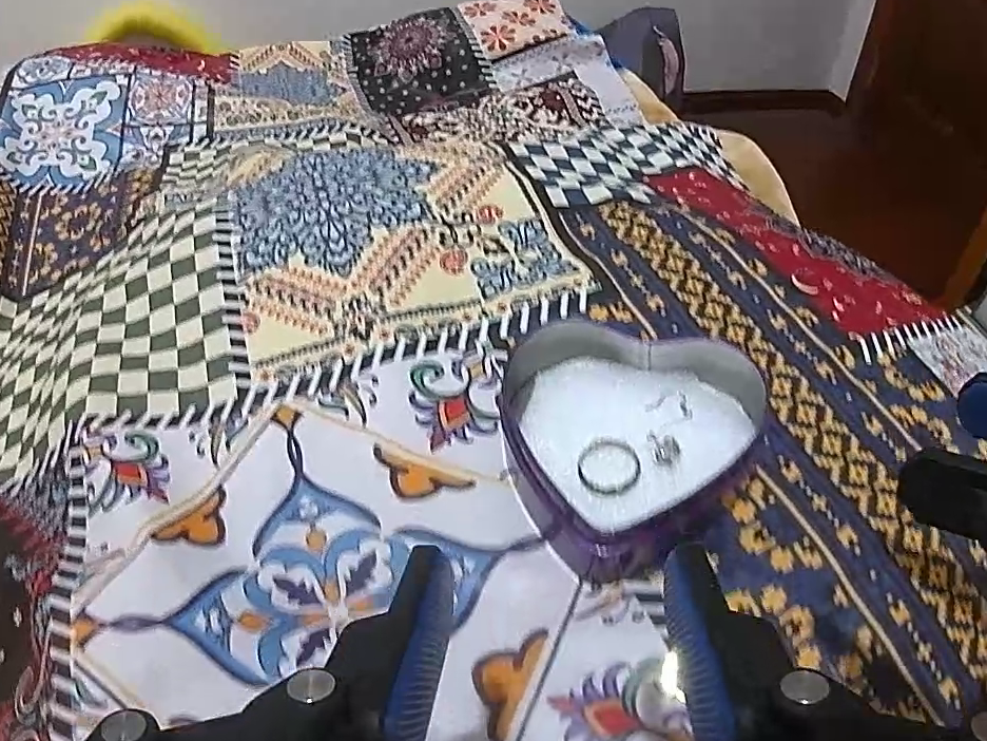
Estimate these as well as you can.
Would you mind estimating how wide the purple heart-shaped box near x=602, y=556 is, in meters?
Approx. 0.083 meters
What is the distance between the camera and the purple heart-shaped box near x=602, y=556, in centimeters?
Approx. 20.4 centimeters
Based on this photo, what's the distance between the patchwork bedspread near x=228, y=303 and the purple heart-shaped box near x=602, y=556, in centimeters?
Approx. 21.7 centimeters
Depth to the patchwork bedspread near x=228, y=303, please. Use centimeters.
Approx. 28.5 centimeters
